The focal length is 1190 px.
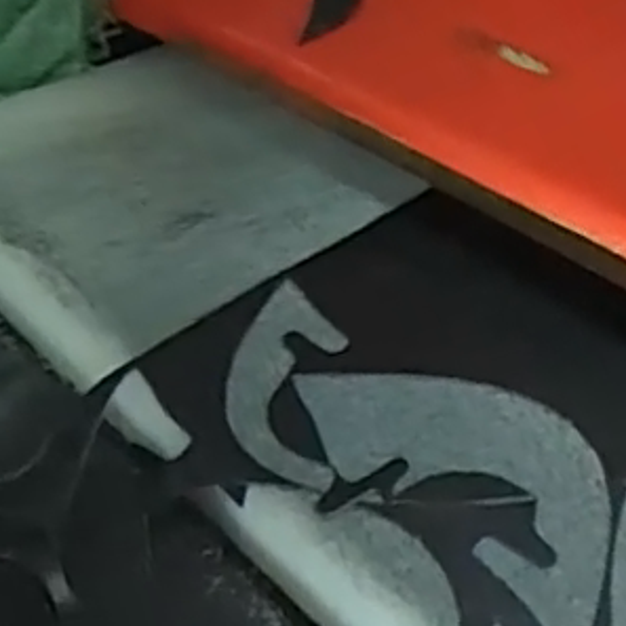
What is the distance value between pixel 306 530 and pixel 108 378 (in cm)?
18.0

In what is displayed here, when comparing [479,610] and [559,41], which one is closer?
[479,610]

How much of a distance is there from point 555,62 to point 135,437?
1.169 ft

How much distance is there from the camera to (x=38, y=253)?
2.746ft

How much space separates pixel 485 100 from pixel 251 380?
248 mm

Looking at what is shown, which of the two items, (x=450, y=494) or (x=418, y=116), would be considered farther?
(x=418, y=116)

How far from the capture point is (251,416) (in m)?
0.74

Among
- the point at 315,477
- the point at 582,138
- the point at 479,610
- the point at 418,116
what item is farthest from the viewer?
the point at 418,116

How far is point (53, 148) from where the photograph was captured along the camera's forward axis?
928mm

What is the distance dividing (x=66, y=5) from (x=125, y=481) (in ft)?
1.49

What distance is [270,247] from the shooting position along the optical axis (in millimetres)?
851

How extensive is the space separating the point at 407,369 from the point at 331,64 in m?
0.27

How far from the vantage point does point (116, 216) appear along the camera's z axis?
87.7 cm

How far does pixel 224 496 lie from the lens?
677mm

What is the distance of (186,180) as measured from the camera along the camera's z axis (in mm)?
903

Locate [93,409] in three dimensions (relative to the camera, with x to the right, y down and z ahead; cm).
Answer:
(-14.0, 6.2, 75.6)

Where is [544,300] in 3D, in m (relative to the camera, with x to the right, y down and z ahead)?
(0.156, -0.008, 0.808)

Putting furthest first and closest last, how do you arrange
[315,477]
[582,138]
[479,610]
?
[582,138] > [315,477] > [479,610]

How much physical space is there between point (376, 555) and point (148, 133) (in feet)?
1.39

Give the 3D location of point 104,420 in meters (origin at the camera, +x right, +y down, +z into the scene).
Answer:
(-0.132, 0.068, 0.749)

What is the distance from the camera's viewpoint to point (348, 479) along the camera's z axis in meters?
0.70

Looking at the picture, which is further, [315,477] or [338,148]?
[338,148]

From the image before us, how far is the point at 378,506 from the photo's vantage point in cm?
68.1
